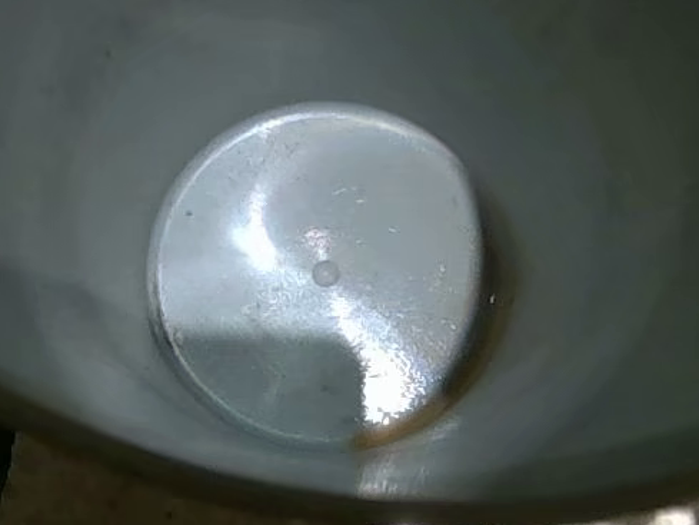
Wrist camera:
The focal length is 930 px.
<question>Point (370, 372) — depth? [mm]</question>
<answer>Somewhere near 148 millimetres.</answer>
<question>Estimate the distance between the camera and point (508, 248). [mm]</question>
<answer>I'd say 145 millimetres.</answer>
<question>Work out how far point (429, 108) is from the camera's viewpoint. [mm]</question>
<answer>The camera is 148 millimetres from point (429, 108).</answer>
<question>Need depth of point (356, 374) from the camera. [mm]</question>
<answer>148 millimetres.</answer>
<question>What's the distance from my viewpoint to point (272, 395)? [mm]</question>
<answer>Close to 146 millimetres.</answer>
